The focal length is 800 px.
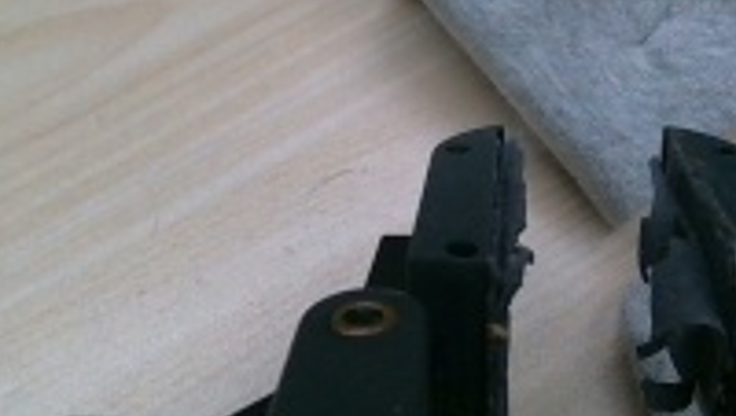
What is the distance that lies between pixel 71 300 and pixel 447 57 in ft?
0.273

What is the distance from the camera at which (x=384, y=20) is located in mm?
173

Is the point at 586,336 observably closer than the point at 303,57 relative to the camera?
Yes

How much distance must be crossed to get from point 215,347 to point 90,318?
22mm

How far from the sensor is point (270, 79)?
0.168 m

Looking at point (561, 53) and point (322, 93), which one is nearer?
point (561, 53)

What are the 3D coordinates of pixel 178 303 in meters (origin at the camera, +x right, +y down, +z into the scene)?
(-0.031, 0.016, 0.146)

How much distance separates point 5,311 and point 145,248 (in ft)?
0.078

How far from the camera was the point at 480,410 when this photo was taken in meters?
0.069

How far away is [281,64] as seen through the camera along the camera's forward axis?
17.0cm

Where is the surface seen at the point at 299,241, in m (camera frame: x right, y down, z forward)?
(-0.011, 0.006, 0.149)

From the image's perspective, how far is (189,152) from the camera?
16.1cm

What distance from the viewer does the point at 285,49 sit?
0.564 ft

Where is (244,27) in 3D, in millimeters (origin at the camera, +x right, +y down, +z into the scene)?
(-25, -39, 176)

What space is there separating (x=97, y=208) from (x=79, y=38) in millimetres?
43

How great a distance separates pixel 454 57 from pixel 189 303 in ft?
0.232

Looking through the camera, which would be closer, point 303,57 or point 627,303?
point 627,303

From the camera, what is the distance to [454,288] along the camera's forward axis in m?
0.071

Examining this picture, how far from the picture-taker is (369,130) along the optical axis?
159mm

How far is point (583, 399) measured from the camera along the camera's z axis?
129 mm

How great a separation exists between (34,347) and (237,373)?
0.034 metres
